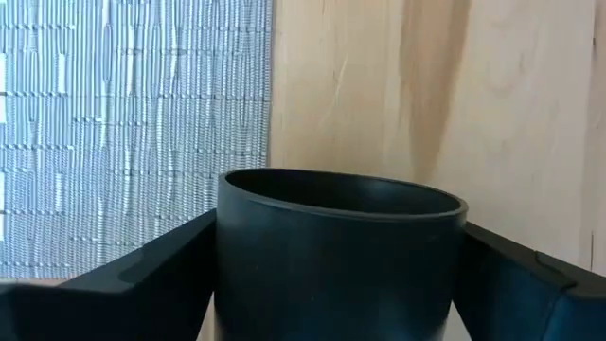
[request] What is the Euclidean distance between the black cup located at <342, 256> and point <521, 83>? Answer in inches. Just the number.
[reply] 5.4
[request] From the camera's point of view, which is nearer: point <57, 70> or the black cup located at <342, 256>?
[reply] black cup located at <342, 256>
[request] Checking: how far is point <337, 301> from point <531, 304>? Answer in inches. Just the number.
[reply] 1.6
